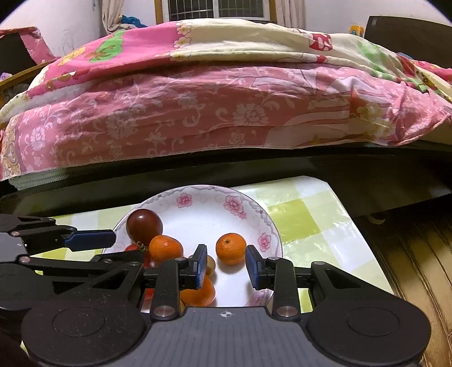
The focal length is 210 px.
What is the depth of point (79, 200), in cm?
27.6
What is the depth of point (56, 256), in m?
0.223
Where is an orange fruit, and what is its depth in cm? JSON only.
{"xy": [163, 247], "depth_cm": 19.2}
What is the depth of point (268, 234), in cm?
19.8
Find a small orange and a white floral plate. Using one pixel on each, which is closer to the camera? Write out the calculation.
Small orange: pixel (231, 245), depth ≈ 19.3 cm
White floral plate: pixel (195, 214), depth ≈ 25.2 cm
Depths: 19.3 < 25.2
Answer: small orange
